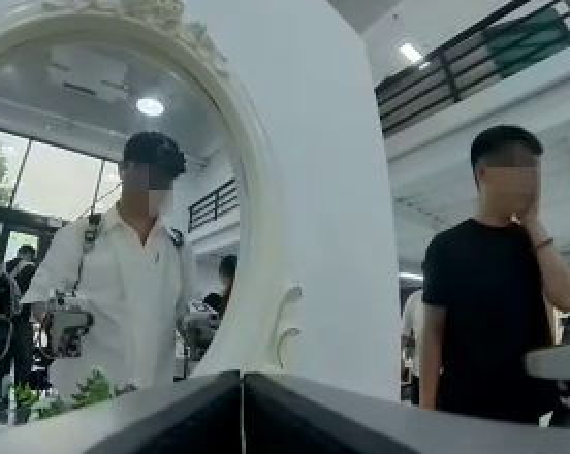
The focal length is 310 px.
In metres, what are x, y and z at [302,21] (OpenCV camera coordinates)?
(0.062, -0.560, 0.763)

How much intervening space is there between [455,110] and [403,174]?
75.0 centimetres

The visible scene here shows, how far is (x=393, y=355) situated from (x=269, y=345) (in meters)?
0.40

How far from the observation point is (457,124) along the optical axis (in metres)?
2.46

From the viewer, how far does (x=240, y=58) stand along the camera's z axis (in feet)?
1.79

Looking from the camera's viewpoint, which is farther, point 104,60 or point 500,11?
point 500,11

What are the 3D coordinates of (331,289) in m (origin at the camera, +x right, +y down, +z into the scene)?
(0.088, 0.118, 0.582)

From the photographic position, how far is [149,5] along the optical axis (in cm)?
39.9

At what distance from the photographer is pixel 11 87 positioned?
1.002 feet

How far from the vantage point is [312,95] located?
0.68 meters

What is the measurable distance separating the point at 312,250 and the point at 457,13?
4.45m

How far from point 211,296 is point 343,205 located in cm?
36.0

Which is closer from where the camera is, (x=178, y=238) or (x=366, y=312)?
(x=178, y=238)

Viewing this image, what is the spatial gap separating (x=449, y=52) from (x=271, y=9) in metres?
3.02

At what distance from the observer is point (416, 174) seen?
283.3 centimetres

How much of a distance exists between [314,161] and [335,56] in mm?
418

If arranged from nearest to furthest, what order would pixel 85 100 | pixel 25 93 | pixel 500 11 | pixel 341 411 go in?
1. pixel 341 411
2. pixel 25 93
3. pixel 85 100
4. pixel 500 11

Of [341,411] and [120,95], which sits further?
[120,95]

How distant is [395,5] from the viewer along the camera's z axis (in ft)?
12.53

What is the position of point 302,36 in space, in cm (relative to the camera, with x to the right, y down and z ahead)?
(5.7, -49.2, 73.3)

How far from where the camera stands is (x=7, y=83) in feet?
0.99

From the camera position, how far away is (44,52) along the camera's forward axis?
33.6cm

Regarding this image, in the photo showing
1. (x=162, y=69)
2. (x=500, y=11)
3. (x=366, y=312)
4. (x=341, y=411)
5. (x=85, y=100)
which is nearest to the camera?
(x=341, y=411)
